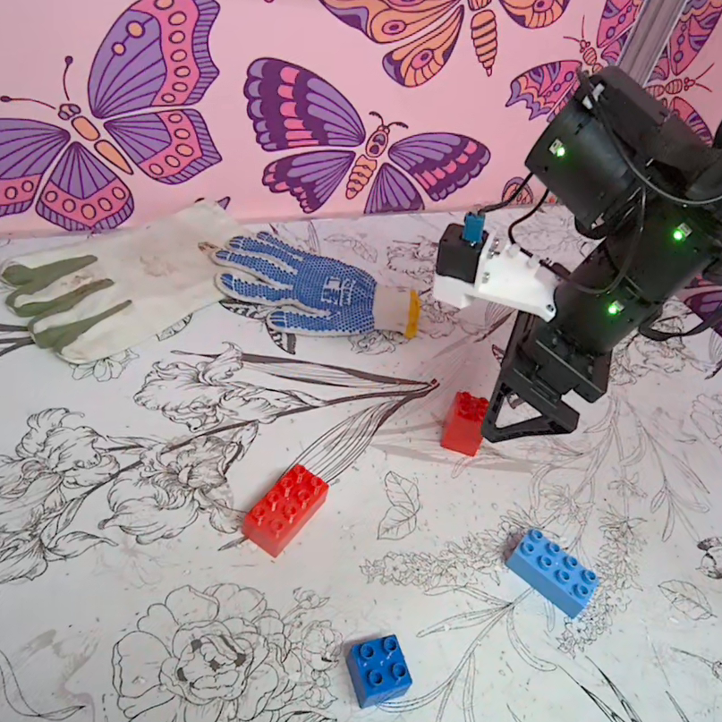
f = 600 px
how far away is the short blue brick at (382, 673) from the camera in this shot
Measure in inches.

14.9 inches

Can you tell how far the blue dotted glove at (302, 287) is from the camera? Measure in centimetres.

63.3 centimetres

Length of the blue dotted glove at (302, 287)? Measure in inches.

8.3 inches

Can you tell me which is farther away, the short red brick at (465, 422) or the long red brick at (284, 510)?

the short red brick

